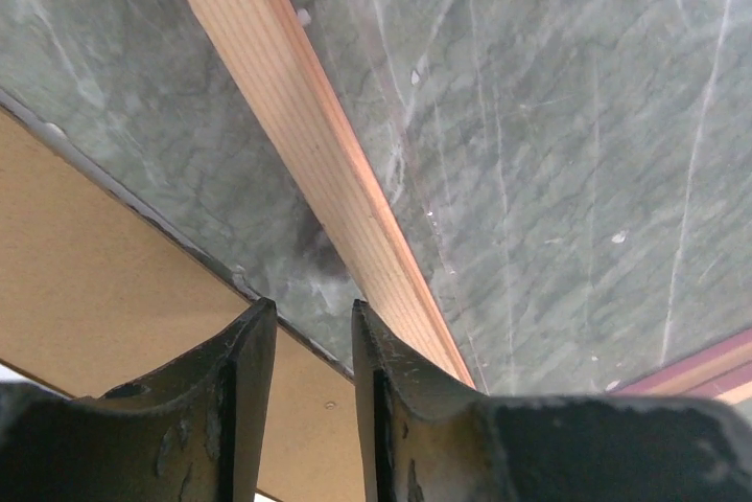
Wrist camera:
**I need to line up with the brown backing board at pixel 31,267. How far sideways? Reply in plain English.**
For the fingers to line up with the brown backing board at pixel 31,267, the hand should shift 0.082 m left.

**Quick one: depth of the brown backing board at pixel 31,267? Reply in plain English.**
The camera is separated from the brown backing board at pixel 31,267 by 0.132 m.

